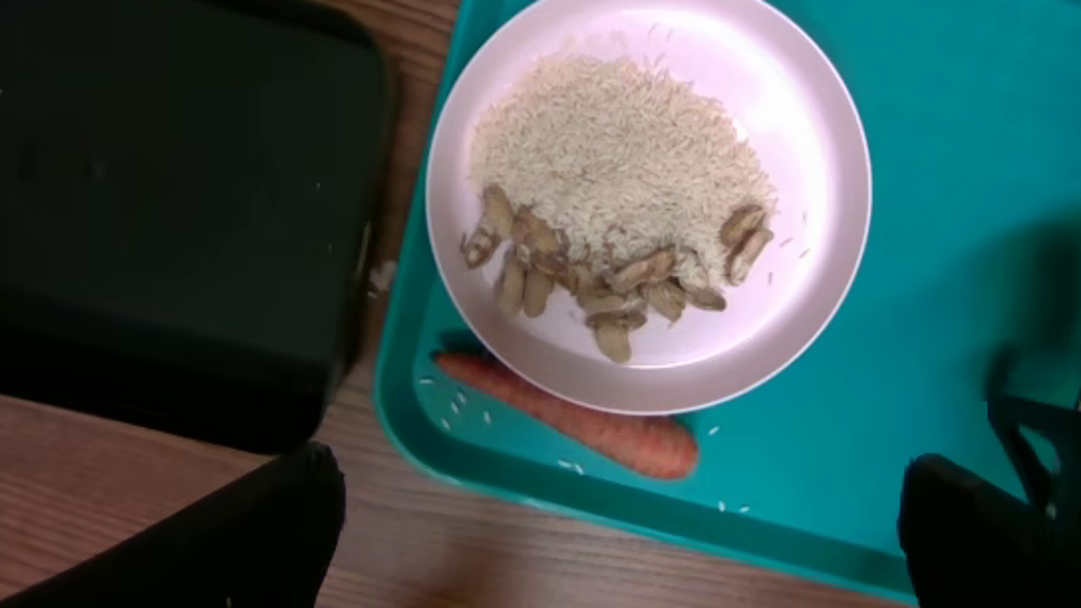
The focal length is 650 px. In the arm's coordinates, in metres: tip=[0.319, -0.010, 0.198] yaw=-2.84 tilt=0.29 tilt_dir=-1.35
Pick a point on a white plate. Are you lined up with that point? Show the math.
White plate: pixel (730, 44)
Spot straight below the gripper: (611, 256)
Gap right in the picture ≈ 0.049 m
Gap up in the picture ≈ 0.091 m
Picture right, in the arm's axes = (cos(yaw), sin(yaw)) = (cos(-2.84), sin(-2.84)) = (-0.955, -0.297)
Picture up, in the arm's axes = (-sin(yaw), cos(yaw)) = (0.297, -0.955)
Move = gap right × picture right + gap up × picture up = 0.049 × (-0.955, -0.297) + 0.091 × (0.297, -0.955) = (-0.020, -0.101) m
Goal = tip + move = (0.319, -0.010) + (-0.020, -0.101) = (0.299, -0.111) m
Distance to move = √((-0.020)² + (-0.101)²) = 0.103 m
Lined up (within 0.02 m)? 0.103 ≥ 0.02, so no
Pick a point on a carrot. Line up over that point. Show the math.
Carrot: pixel (646, 442)
Spot straight below the gripper: (611, 256)
Gap right in the picture ≈ 0.016 m
Gap up in the picture ≈ -0.084 m
Picture right, in the arm's axes = (cos(yaw), sin(yaw)) = (cos(-2.84), sin(-2.84)) = (-0.955, -0.297)
Picture up, in the arm's axes = (-sin(yaw), cos(yaw)) = (0.297, -0.955)
Move = gap right × picture right + gap up × picture up = 0.016 × (-0.955, -0.297) + (-0.084) × (0.297, -0.955) = (-0.040, 0.075) m
Goal = tip + move = (0.319, -0.010) + (-0.040, 0.075) = (0.279, 0.065) m
Distance to move = √((-0.040)² + 0.075²) = 0.085 m
Lined up before moving (within 0.02 m)? 0.085 ≥ 0.02, so no
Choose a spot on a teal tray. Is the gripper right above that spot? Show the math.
Teal tray: pixel (1012, 44)
Spot straight below the gripper: (611, 256)
Gap right in the picture ≈ 0.173 m
Gap up in the picture ≈ 0.093 m
Picture right, in the arm's axes = (cos(yaw), sin(yaw)) = (cos(-2.84), sin(-2.84)) = (-0.955, -0.297)
Picture up, in the arm's axes = (-sin(yaw), cos(yaw)) = (0.297, -0.955)
Move = gap right × picture right + gap up × picture up = 0.173 × (-0.955, -0.297) + 0.093 × (0.297, -0.955) = (-0.138, -0.140) m
Goal = tip + move = (0.319, -0.010) + (-0.138, -0.140) = (0.181, -0.150) m
Distance to move = √((-0.138)² + (-0.140)²) = 0.197 m
Lined up (within 0.02 m)? 0.197 ≥ 0.02, so no
